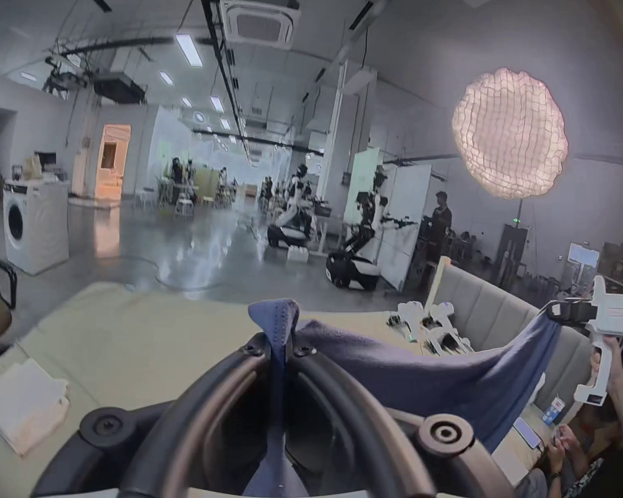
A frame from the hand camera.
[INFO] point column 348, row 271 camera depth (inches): 114
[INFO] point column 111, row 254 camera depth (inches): 84
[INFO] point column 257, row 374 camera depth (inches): 3
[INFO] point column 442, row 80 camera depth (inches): 187
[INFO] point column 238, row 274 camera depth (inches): 106
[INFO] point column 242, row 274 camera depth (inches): 108
